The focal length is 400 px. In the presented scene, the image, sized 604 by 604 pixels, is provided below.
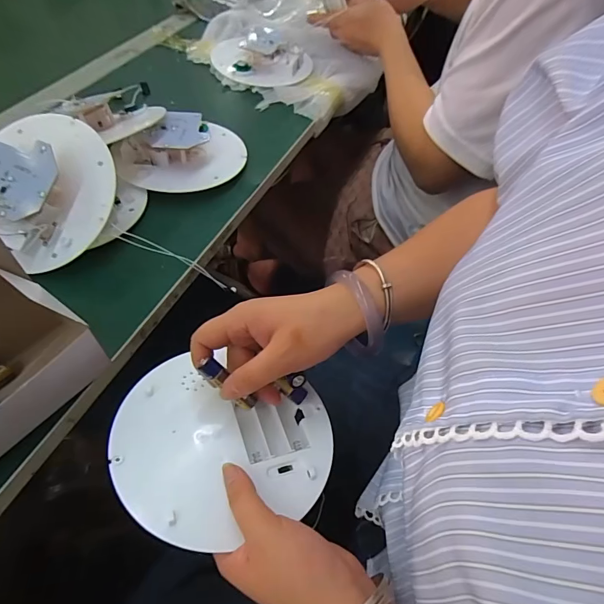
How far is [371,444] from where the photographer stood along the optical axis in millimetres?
457

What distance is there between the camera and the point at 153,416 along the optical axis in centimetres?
27.3

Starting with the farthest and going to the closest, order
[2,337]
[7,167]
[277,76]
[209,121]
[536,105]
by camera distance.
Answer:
[277,76] > [209,121] > [7,167] > [2,337] > [536,105]

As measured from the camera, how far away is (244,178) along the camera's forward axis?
466mm

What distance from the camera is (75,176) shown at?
36.7 cm

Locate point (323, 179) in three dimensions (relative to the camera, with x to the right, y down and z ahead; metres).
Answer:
(0.042, -0.240, 0.815)

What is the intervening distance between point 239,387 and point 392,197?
20.47 inches

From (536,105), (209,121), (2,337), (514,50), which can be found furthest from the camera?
(209,121)

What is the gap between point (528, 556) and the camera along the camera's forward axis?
0.701 feet

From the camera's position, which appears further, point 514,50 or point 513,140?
point 514,50

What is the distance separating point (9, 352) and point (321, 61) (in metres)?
0.584

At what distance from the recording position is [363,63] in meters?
0.650

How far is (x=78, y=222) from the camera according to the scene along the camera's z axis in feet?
1.176

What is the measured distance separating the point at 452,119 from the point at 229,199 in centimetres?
27.1

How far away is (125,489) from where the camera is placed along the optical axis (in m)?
0.236

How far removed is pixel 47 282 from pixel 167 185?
0.157 m

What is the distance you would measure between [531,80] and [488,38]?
0.192m

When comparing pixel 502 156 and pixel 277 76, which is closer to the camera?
pixel 502 156

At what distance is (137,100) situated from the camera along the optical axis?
0.544 meters

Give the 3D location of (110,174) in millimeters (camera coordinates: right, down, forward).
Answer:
(-175, -114, 370)

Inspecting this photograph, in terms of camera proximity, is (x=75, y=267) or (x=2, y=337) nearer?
(x=2, y=337)

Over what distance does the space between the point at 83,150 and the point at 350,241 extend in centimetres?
46.2

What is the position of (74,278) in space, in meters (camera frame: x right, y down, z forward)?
(-0.205, -0.020, 0.357)
